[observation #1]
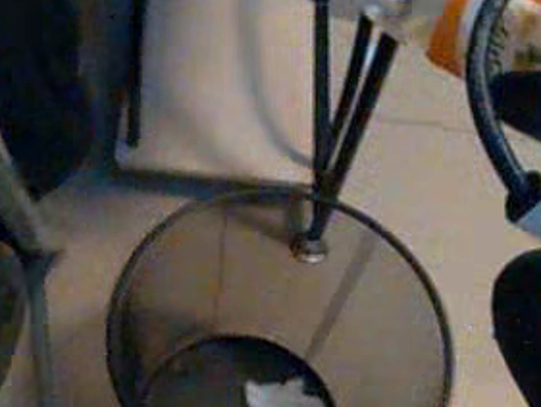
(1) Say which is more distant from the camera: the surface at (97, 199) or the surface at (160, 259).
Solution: surface at (97, 199)
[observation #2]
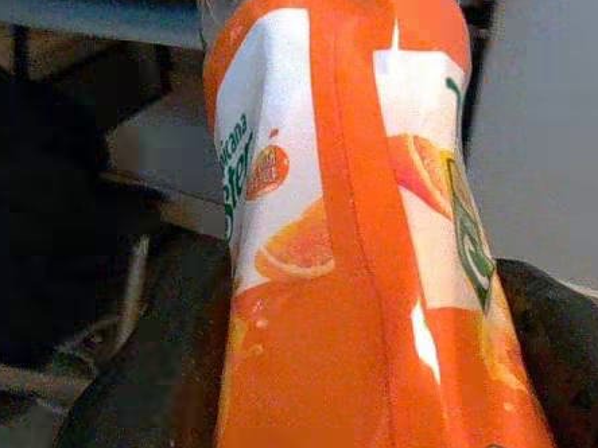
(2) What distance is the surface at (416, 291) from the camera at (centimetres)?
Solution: 6.7
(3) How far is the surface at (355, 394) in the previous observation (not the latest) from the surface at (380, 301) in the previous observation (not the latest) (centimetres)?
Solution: 10.6
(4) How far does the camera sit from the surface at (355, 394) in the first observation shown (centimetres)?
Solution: 74.4
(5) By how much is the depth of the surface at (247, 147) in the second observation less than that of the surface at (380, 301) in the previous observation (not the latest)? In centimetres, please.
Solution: 60.4
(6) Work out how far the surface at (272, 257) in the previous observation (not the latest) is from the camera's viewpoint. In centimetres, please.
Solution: 73.7
